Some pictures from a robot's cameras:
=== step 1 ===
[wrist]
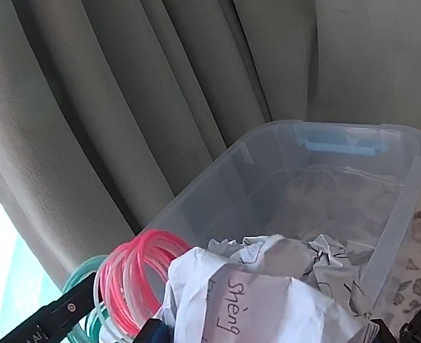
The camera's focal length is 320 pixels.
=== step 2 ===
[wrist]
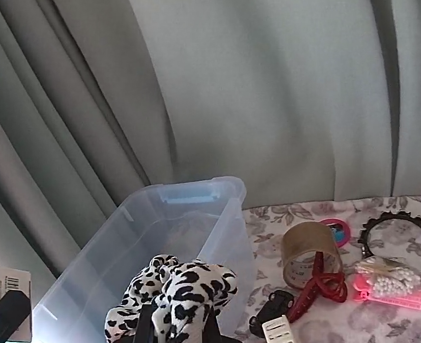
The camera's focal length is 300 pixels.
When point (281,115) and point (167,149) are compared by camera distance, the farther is point (167,149).
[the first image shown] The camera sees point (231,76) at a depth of 18in.
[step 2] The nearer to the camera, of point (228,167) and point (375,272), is point (375,272).
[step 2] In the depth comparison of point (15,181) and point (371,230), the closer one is point (15,181).
